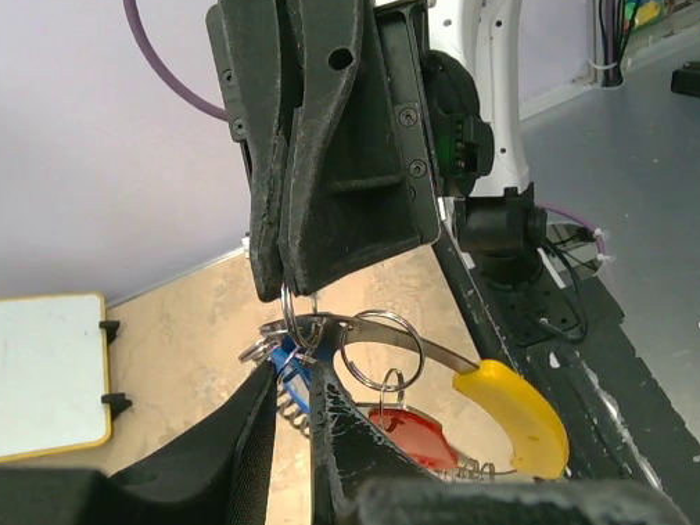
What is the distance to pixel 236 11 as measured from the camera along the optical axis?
0.601 feet

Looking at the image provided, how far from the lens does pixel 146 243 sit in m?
0.875

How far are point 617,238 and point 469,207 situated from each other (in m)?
0.208

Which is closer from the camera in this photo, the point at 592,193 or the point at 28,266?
the point at 592,193

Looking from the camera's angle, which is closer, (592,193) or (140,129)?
(592,193)

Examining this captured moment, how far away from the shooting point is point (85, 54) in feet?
2.160

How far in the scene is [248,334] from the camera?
75.3 centimetres

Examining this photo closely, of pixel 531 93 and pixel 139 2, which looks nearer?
pixel 139 2

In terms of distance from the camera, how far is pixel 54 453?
647 millimetres

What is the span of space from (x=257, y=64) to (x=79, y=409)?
2.198 ft

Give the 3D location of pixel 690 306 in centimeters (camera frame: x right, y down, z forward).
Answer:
(34.3, 4.5, 55.3)

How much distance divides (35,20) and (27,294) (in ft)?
1.570

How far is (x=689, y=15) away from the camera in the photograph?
0.828m

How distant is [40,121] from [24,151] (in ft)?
0.187

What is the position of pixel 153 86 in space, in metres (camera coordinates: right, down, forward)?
(-0.259, -0.231, 0.701)

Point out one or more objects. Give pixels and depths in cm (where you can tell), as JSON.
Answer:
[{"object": "red key", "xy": [408, 432]}, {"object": "blue key", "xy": [287, 360], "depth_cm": 13.4}]

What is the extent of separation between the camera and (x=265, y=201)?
0.446ft

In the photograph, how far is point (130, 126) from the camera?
734 mm
